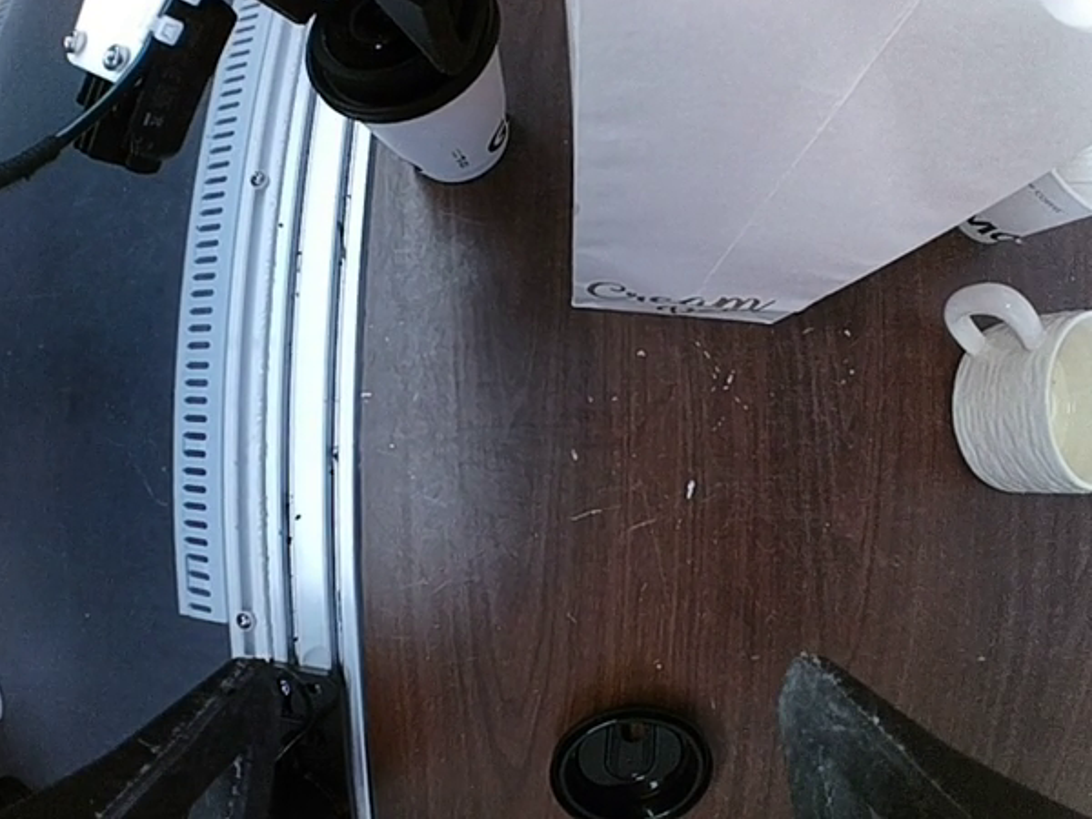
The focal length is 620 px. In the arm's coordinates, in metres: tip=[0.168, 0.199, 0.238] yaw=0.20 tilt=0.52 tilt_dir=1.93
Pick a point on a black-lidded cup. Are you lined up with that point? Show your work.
Black-lidded cup: at (443, 119)
Going straight down, the gripper lands at: (567, 523)
Gap right in the image ≈ -0.044 m
Gap up in the image ≈ 0.179 m
Image right, in the arm's axes = (cos(yaw), sin(yaw)) = (cos(0.20), sin(0.20)) = (0.980, 0.199)
Image up, in the arm's axes = (-sin(yaw), cos(yaw)) = (-0.199, 0.980)
Move = gap right × image right + gap up × image up = -0.044 × (0.980, 0.199) + 0.179 × (-0.199, 0.980) = (-0.079, 0.167) m
Target = tip + move = (0.168, 0.199) + (-0.079, 0.167) = (0.089, 0.366) m
Distance to move = √((-0.079)² + 0.167²) = 0.185 m
Lined up (within 0.02 m)? 0.185 ≥ 0.02, so no
